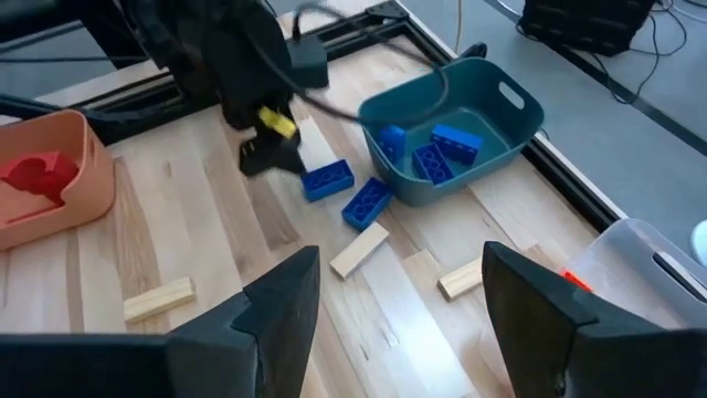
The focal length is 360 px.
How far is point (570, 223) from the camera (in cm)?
43.3
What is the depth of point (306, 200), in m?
0.476
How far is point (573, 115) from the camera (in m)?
1.710
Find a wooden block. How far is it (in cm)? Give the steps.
Position in the image: (359, 249)
Edge pixels: (335, 273), (384, 227)
Size in the image = √((384 - 335)² + (273 - 227)²) = 67 px
Physical size ≈ 7.9 cm
Distance = focal length · physical size / size in the image = 360 · 7.9 / 67 = 42.4 cm
